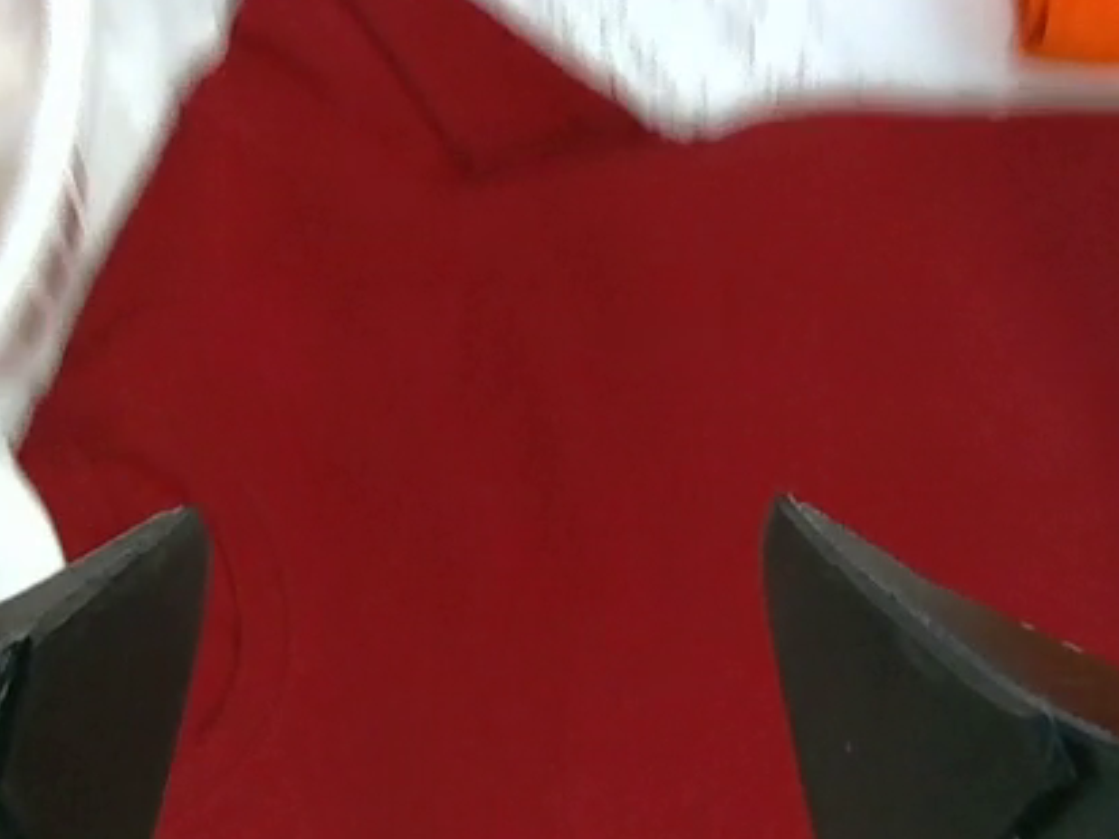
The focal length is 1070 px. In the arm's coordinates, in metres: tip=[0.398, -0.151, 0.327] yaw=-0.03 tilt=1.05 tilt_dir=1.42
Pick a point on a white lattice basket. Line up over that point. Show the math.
White lattice basket: pixel (14, 150)
Where the gripper would land: (345, 554)
Error right in the image ≈ -0.110 m
Error up in the image ≈ 0.120 m
Image right, in the arm's axes = (cos(yaw), sin(yaw)) = (cos(-0.03), sin(-0.03)) = (1.000, -0.030)
Image up, in the arm's axes = (-sin(yaw), cos(yaw)) = (0.030, 1.000)
Move = error right · image right + error up · image up = -0.110 · (1.000, -0.030) + 0.120 · (0.030, 1.000) = (-0.106, 0.123) m
New position = tip + move = (0.398, -0.151) + (-0.106, 0.123) = (0.292, -0.028) m
Length of the move = √((-0.106)² + 0.123²) = 0.162 m
Lined up before moving (within 0.02 m)? 0.162 ≥ 0.02, so no
